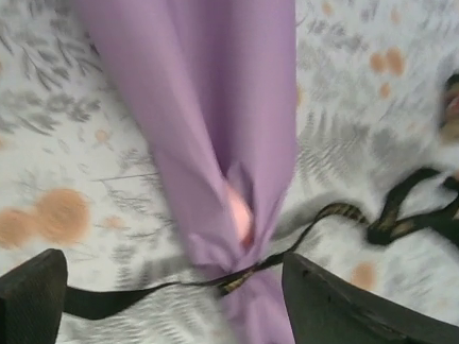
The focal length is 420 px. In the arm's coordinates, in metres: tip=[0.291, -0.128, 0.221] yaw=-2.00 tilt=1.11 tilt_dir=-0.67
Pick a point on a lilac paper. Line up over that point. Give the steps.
Lilac paper: pixel (196, 38)
Where the gripper would land: (60, 272)
Offset right in the picture ~ 0.100 m
Offset up in the picture ~ 0.209 m
Picture right, in the arm's axes = (cos(yaw), sin(yaw)) = (cos(-2.00), sin(-2.00)) = (-0.416, -0.909)
Picture up, in the arm's axes = (-sin(yaw), cos(yaw)) = (0.909, -0.416)
Move = offset right * picture right + offset up * picture up = 0.100 * (-0.416, -0.909) + 0.209 * (0.909, -0.416) = (0.148, -0.178) m
New position = tip + move = (0.291, -0.128) + (0.148, -0.178) = (0.439, -0.306) m
Length of the move = sqrt(0.148**2 + (-0.178)**2) = 0.231 m
Lined up before moving (within 0.02 m)? 0.231 >= 0.02, so no
